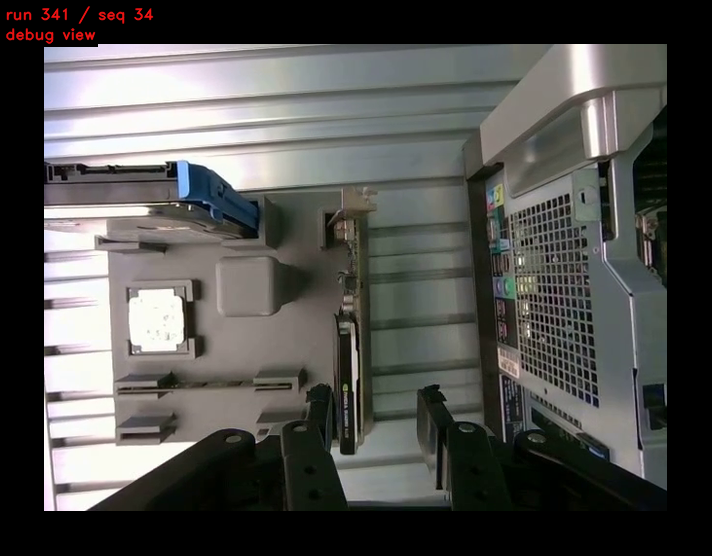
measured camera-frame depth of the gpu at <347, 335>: 0.246 meters
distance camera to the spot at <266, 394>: 0.320 meters
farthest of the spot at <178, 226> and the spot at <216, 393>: the spot at <216, 393>
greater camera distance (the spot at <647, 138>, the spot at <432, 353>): the spot at <432, 353>
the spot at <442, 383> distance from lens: 0.329 meters
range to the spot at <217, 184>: 0.189 meters
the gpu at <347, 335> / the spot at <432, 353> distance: 0.114 meters
